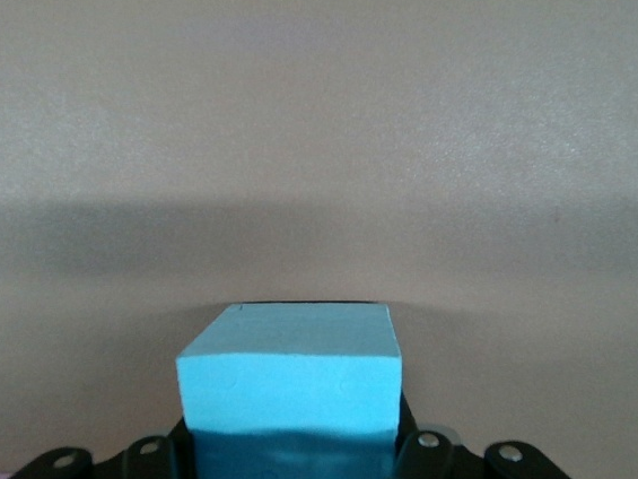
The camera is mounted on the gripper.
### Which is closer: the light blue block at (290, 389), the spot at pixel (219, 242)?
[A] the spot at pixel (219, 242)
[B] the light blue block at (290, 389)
B

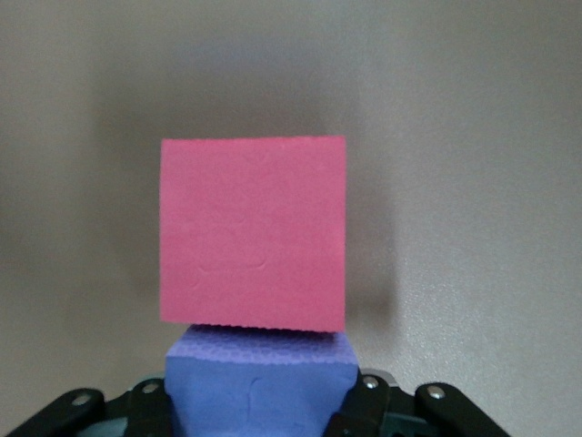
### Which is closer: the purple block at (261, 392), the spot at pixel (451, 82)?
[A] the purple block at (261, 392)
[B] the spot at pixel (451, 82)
A

